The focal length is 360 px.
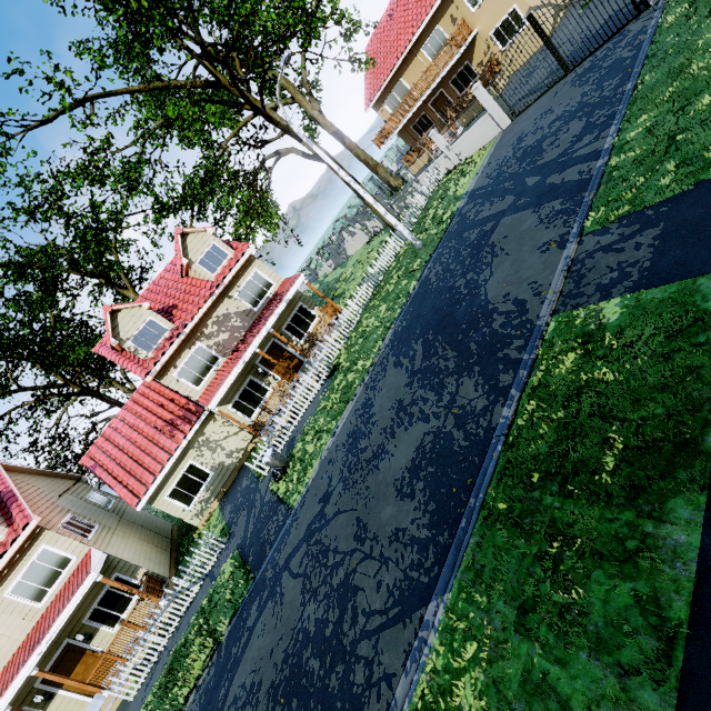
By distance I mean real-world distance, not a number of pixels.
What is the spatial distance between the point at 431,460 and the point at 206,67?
22.4 m

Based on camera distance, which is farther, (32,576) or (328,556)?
(32,576)

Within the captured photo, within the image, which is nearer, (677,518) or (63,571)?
(677,518)

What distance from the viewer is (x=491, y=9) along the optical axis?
73.4ft

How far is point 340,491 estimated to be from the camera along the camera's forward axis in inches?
383

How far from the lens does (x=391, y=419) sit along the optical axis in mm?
9828

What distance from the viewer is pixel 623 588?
375cm

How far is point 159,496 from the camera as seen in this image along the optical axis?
17.0 metres

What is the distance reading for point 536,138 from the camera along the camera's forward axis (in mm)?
13695

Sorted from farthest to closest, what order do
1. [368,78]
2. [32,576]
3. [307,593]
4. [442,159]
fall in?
[368,78] > [442,159] > [32,576] > [307,593]

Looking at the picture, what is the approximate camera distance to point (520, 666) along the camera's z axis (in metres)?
4.03

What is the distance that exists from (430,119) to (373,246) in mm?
13066

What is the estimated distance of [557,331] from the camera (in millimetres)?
6770

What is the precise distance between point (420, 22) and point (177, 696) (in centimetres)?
3664

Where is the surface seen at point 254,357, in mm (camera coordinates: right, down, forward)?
(-5320, 88, 18812)

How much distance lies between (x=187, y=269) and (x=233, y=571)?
46.9 feet

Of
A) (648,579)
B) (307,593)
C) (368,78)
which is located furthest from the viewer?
(368,78)

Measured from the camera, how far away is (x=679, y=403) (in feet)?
14.0

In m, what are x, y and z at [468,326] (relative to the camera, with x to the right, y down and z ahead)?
(3.02, -0.79, 9.53)

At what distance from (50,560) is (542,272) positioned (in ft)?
67.3

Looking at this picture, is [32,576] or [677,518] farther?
[32,576]

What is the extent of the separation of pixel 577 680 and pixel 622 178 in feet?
30.4

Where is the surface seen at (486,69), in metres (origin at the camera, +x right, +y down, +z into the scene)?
(8.72, -19.11, 23.75)
